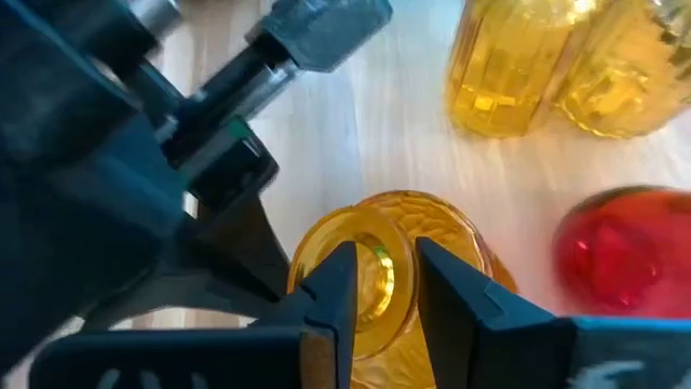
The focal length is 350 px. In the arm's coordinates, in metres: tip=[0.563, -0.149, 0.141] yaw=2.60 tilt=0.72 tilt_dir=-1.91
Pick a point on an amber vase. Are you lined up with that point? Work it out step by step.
Amber vase: pixel (371, 269)
Going straight down, the gripper lands at: (387, 254)
Error right in the image ≈ -0.004 m
Error up in the image ≈ -0.006 m
Image right, in the arm's axes = (cos(yaw), sin(yaw)) = (cos(2.60), sin(2.60)) = (-0.857, 0.516)
Image up, in the arm's axes = (-sin(yaw), cos(yaw)) = (-0.516, -0.857)
Move = error right · image right + error up · image up = -0.004 · (-0.857, 0.516) + (-0.006) · (-0.516, -0.857) = (0.007, 0.003) m
New position = tip + move = (0.563, -0.149) + (0.007, 0.003) = (0.570, -0.146) m
Distance to move = √(0.007² + 0.003²) = 0.008 m
Lined up (within 0.02 m)? 0.008 < 0.02, so yes
